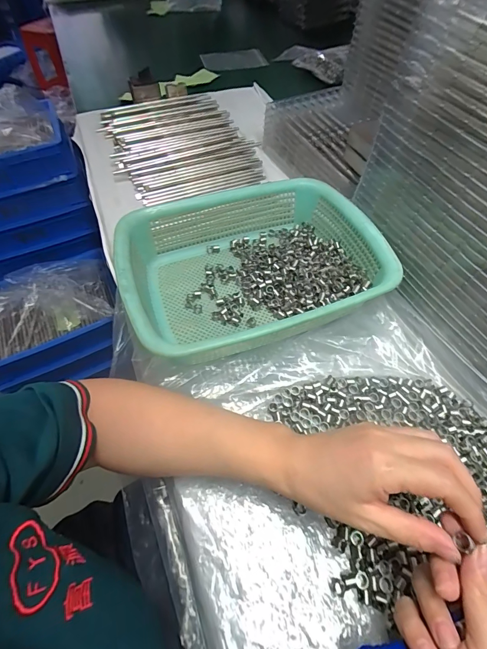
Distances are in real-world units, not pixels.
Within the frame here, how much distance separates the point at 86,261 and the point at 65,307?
197 millimetres

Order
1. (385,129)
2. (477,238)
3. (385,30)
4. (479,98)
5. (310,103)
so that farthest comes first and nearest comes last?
(310,103) → (385,30) → (385,129) → (477,238) → (479,98)

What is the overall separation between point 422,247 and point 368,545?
0.933 feet

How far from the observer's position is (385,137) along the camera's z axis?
1.097 feet

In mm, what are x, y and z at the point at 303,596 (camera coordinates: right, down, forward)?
(47, 206, 278)

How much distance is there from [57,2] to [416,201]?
159.3cm

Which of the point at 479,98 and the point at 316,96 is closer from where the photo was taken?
the point at 479,98

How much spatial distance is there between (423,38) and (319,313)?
25.6cm

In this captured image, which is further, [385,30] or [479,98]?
[385,30]

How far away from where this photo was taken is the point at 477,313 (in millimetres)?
319

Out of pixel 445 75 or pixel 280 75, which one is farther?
pixel 280 75

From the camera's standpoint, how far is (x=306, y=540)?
0.974ft

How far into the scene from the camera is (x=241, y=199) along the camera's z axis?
0.448 m

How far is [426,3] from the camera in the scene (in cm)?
24.3

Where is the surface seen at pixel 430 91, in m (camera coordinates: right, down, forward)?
(0.169, -0.212, 0.278)

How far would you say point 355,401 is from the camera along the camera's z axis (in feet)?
1.157

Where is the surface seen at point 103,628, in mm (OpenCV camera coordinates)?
(-90, 193, 240)

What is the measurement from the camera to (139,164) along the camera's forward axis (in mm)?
563

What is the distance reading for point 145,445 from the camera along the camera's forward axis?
0.293 m

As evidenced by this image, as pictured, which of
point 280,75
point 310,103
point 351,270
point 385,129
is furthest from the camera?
point 280,75

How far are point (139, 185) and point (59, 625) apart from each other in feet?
1.739

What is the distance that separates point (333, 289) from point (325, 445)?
0.205m

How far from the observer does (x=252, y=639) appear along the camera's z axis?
0.265 metres
